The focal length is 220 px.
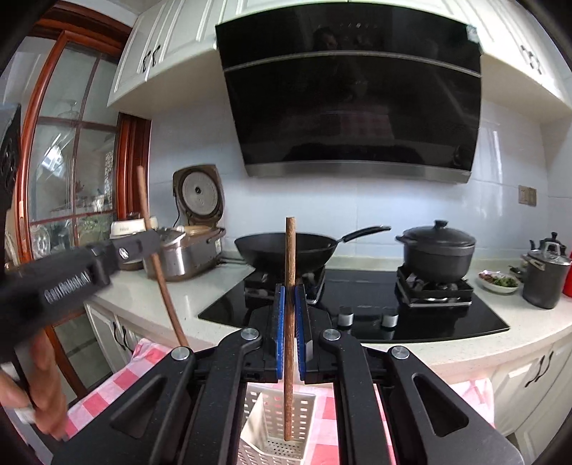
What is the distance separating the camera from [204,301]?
0.59 metres

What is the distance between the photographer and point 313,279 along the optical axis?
0.61 metres

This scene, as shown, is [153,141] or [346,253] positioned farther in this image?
[153,141]

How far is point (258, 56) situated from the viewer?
0.54m

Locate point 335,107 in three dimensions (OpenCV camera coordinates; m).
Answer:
(0.157, -0.419, 0.620)

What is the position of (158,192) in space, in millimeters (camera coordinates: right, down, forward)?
(-766, -263, 1133)

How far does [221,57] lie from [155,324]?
85.1 cm

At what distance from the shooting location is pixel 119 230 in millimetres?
759

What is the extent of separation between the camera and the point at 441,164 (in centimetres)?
63.5

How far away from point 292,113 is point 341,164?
25.1 centimetres

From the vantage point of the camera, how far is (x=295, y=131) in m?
0.71

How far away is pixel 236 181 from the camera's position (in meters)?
0.98

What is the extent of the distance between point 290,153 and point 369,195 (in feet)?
1.17

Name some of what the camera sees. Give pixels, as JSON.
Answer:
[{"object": "pink checked cloth", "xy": [114, 383]}]

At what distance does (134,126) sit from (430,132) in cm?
155.4

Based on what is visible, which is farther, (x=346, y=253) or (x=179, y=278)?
(x=346, y=253)

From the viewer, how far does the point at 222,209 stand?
0.93 metres

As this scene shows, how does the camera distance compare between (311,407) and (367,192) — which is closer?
(311,407)
